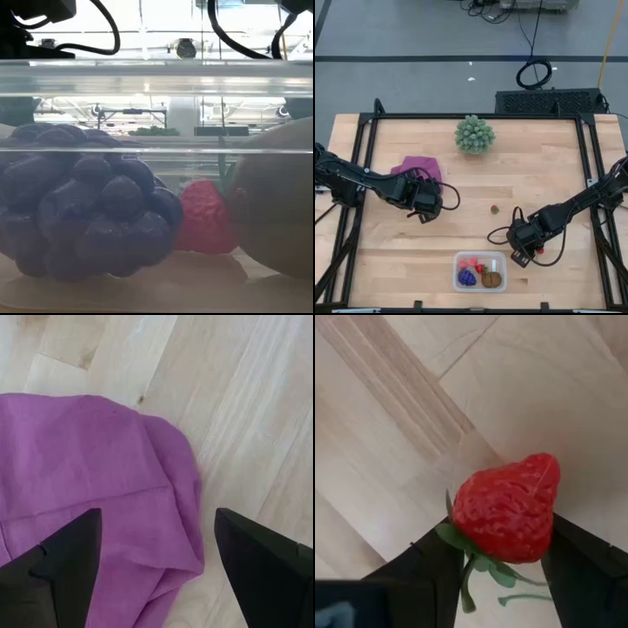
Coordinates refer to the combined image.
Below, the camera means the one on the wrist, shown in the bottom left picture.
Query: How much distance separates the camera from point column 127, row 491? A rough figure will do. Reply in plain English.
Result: Point column 127, row 491 lies at roughly 163mm from the camera.
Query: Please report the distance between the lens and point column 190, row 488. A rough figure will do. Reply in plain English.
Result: In this image, the depth of point column 190, row 488 is roughly 162mm.
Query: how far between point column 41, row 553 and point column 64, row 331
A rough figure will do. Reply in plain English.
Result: Point column 41, row 553 and point column 64, row 331 sit about 189mm from each other.
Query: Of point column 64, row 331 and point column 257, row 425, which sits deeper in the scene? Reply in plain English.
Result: When point column 64, row 331 and point column 257, row 425 are compared by camera distance, the farther is point column 64, row 331.
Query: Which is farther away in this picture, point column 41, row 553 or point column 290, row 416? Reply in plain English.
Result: As for point column 41, row 553 and point column 290, row 416, the farther away is point column 290, row 416.
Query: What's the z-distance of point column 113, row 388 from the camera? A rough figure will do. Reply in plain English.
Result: By my estimate, point column 113, row 388 is 194mm from the camera.
